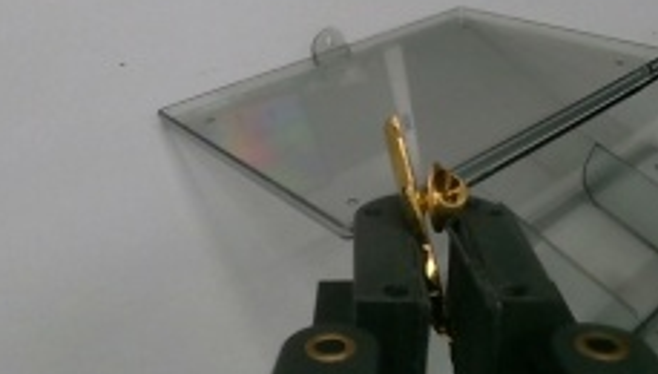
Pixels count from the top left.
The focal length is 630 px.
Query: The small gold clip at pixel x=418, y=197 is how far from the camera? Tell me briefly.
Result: It's about 4.3 inches away.
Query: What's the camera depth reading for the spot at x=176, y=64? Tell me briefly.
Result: Close to 11.5 inches.
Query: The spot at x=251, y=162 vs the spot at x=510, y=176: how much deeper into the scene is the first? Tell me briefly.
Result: Depth difference is 1.7 inches.
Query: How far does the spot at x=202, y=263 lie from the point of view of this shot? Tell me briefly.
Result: 8.3 inches or so.
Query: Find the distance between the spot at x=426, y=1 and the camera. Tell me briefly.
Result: 14.1 inches.
